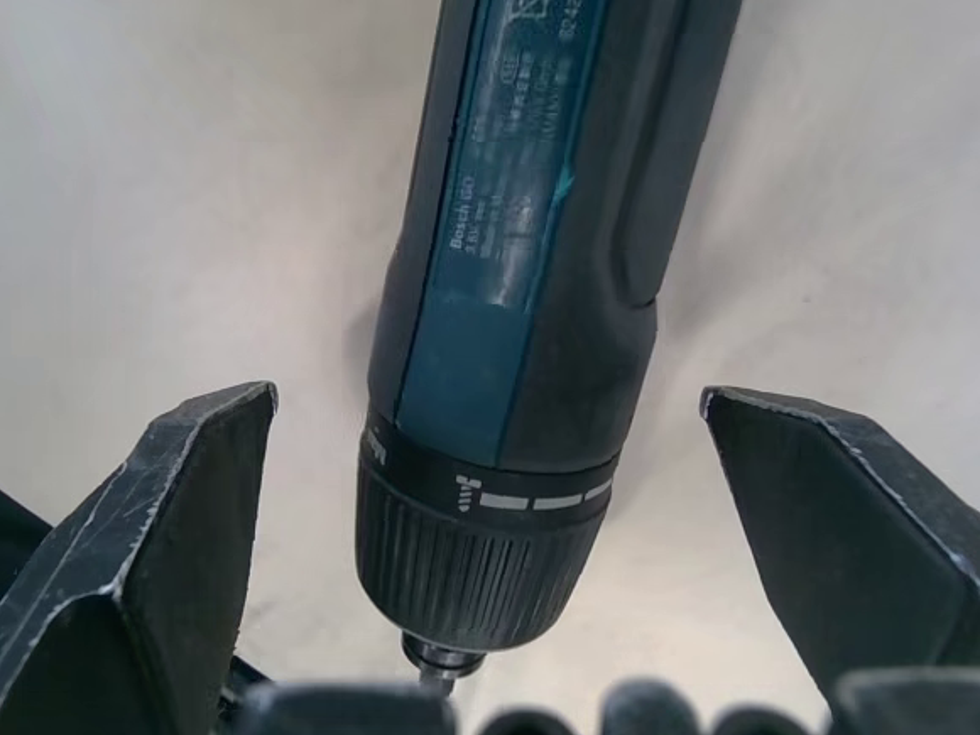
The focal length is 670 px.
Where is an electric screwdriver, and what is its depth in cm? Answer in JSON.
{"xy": [582, 39], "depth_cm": 7.1}
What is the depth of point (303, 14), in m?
0.109
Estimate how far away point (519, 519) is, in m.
0.090
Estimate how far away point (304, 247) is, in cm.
12.2
